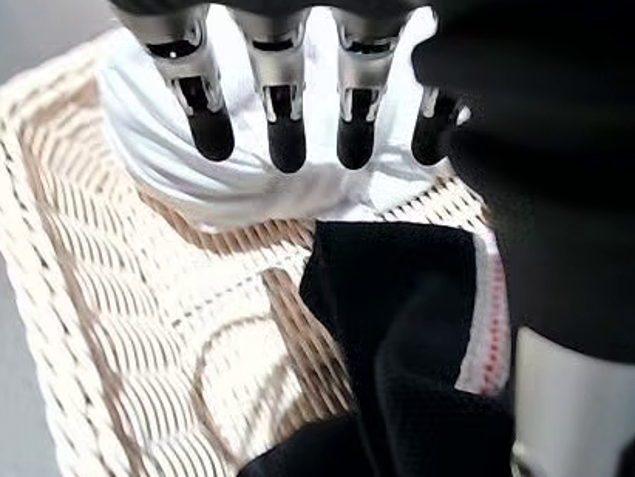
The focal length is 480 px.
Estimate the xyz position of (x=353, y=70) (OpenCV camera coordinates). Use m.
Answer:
(0.009, -0.045, 0.138)

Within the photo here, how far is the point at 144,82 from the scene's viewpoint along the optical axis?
215mm

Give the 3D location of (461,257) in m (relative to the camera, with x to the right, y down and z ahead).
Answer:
(0.051, 0.007, 0.176)

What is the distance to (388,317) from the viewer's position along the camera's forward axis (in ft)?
0.531

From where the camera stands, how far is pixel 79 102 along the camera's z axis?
10.37 inches

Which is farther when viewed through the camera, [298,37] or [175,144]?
[175,144]

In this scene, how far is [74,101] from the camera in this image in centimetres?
26.2

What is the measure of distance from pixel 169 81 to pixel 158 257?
14.8cm

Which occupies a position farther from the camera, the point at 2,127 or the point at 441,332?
the point at 2,127

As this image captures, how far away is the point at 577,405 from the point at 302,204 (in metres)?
0.193

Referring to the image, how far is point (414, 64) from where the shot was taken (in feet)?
0.217

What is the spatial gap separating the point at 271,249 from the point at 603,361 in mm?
207

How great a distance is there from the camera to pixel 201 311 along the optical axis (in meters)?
0.239

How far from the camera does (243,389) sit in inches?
8.35

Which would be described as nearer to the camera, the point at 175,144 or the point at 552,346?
the point at 552,346

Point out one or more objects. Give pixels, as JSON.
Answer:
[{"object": "white cloth", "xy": [178, 158]}, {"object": "basket", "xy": [104, 298]}]

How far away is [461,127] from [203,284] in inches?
7.92

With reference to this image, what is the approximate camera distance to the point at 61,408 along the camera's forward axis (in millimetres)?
161
